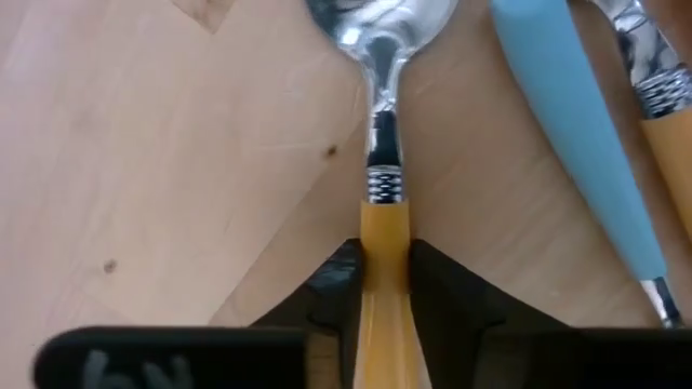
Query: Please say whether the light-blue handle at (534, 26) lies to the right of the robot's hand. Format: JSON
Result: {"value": true}
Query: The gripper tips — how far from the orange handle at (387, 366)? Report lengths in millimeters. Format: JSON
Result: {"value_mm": 32}
